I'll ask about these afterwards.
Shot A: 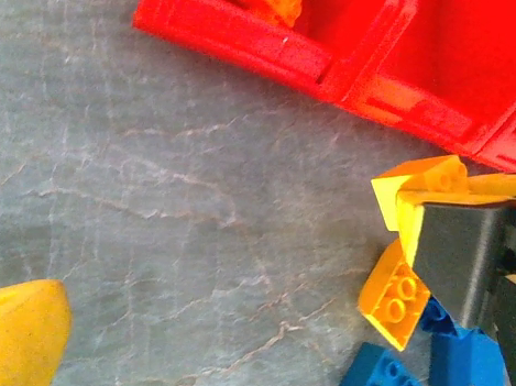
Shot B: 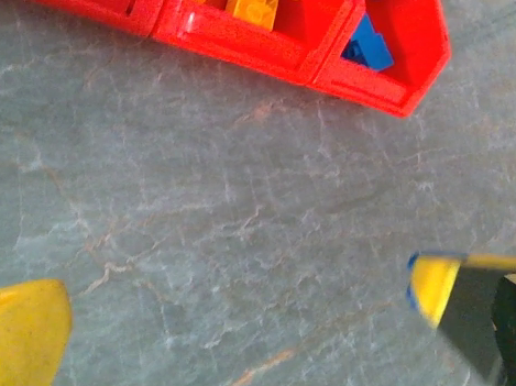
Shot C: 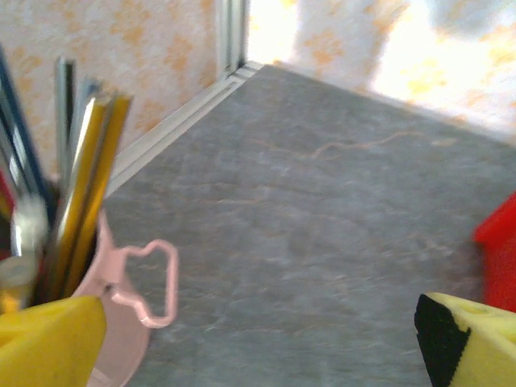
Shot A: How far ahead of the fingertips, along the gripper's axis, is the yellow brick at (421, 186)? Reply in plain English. Counting only the direction the gripper points, the yellow brick at (421, 186) is ahead of the jaw tips by 13.3 cm.
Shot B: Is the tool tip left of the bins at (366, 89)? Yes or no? yes
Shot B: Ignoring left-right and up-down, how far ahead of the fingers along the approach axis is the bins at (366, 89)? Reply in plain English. The remaining forward travel before the fingers are even with the bins at (366, 89) is 26.9 cm.
